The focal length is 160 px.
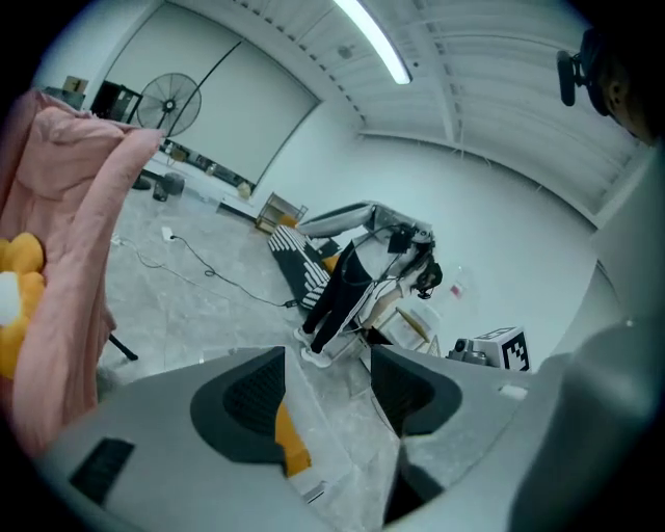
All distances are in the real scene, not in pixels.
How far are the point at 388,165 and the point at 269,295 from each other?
2490mm

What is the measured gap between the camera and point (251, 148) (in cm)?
211.9

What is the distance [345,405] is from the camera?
91.1cm

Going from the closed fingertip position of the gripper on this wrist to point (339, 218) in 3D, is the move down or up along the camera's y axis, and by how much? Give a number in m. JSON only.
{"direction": "up", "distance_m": 0.304}

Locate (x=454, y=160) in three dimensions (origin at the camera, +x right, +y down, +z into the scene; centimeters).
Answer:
(159.4, -141.2, 150.4)

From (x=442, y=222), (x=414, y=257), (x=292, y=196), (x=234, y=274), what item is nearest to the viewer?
(x=414, y=257)

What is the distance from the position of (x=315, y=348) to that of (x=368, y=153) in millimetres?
3129

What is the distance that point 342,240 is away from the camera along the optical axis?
2.378 metres

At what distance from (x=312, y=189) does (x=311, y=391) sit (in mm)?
3198

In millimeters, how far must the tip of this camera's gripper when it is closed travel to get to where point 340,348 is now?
1538

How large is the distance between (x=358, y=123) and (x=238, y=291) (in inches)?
142.70

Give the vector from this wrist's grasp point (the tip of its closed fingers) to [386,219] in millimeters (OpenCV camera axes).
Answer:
(259, -296, 627)

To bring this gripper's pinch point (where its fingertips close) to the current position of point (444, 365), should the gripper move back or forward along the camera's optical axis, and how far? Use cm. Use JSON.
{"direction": "back", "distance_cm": 4.7}

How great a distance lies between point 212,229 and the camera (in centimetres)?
165.5

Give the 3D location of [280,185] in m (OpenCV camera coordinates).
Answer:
(-0.949, -1.531, 2.622)

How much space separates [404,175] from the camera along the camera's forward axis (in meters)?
1.933

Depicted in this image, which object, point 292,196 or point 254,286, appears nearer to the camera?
point 254,286

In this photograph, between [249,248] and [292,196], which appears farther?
[292,196]

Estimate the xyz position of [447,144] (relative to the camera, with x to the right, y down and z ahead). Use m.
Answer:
(1.530, -1.648, 1.491)

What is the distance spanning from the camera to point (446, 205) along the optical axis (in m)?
1.513

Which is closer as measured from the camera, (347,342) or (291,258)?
(347,342)

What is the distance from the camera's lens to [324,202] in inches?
111.79

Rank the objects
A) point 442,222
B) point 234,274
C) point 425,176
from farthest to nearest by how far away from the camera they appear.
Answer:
1. point 425,176
2. point 442,222
3. point 234,274

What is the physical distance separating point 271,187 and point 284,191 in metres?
0.246

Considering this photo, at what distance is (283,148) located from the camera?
231.4 centimetres

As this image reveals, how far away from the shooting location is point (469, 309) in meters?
1.133

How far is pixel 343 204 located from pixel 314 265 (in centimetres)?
136.3
